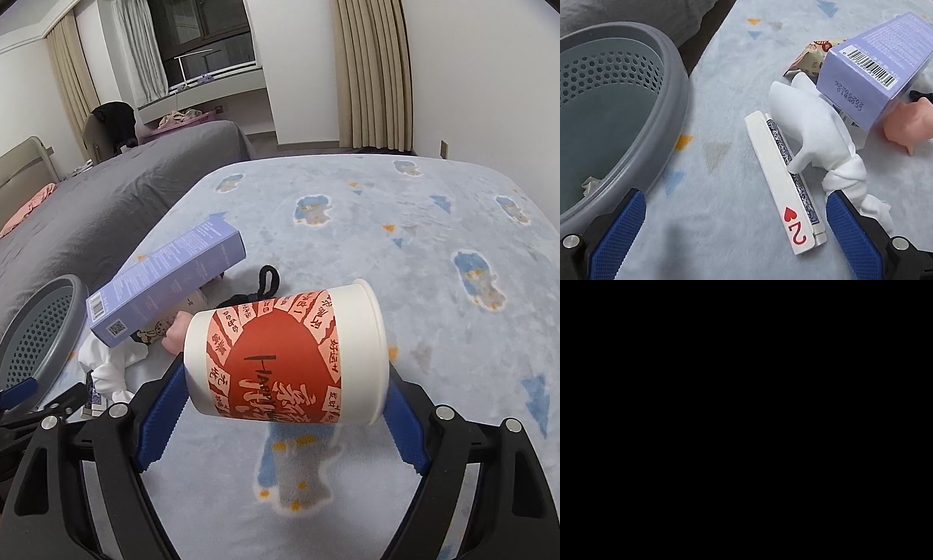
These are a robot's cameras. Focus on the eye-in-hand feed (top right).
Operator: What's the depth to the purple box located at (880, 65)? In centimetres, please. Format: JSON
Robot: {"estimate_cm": 11.7}
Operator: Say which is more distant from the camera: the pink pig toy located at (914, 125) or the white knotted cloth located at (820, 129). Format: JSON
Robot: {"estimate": "pink pig toy"}
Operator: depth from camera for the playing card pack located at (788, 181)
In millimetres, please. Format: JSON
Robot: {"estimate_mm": 128}
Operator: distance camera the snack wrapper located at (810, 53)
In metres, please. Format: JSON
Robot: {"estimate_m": 0.173}
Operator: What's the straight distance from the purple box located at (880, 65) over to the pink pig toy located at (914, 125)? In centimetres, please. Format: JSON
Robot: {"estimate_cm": 6.5}
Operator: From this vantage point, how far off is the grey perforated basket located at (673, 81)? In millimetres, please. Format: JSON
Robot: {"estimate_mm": 174}
